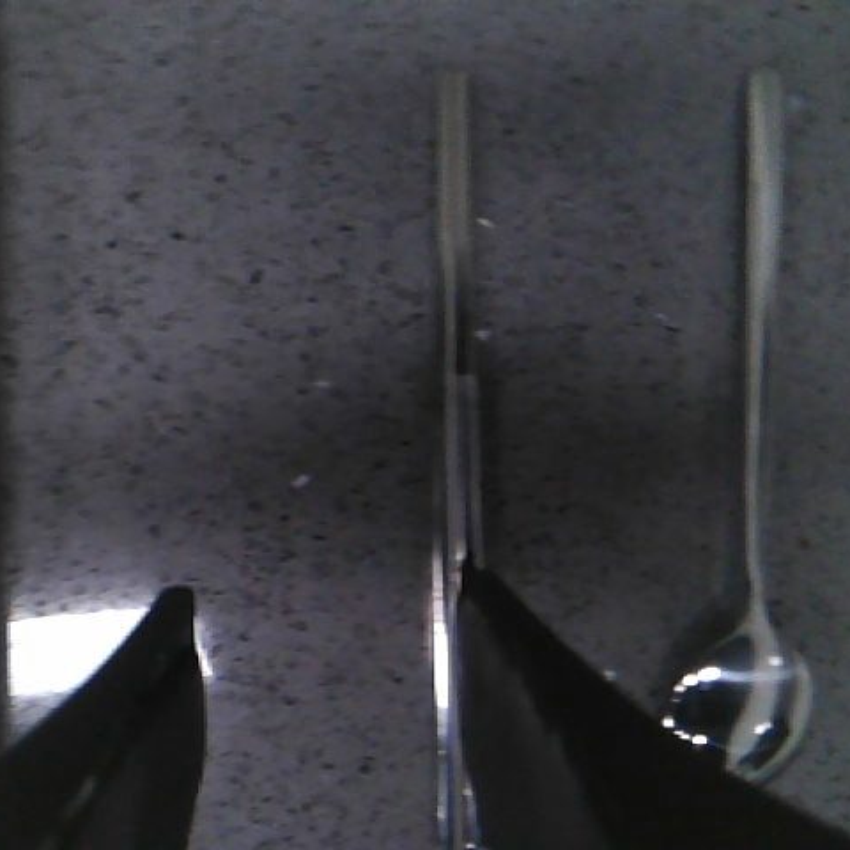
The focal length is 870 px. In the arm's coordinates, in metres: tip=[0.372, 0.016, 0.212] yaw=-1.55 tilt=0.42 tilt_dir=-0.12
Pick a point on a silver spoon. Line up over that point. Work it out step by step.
Silver spoon: pixel (737, 707)
Going straight down, the gripper lands at: (306, 557)
Gap right in the image ≈ 0.106 m
Gap up in the image ≈ -0.039 m
Image right, in the arm's axes = (cos(yaw), sin(yaw)) = (cos(-1.55), sin(-1.55)) = (0.021, -1.000)
Image up, in the arm's axes = (-sin(yaw), cos(yaw)) = (1.000, 0.021)
Move = gap right · image right + gap up · image up = 0.106 · (0.021, -1.000) + (-0.039) · (1.000, 0.021) = (-0.037, -0.107) m
New position = tip + move = (0.372, 0.016) + (-0.037, -0.107) = (0.335, -0.091) m
Length of the move = √((-0.037)² + (-0.107)²) = 0.113 m
Lined up to begin with (within 0.02 m)? 0.113 ≥ 0.02, so no
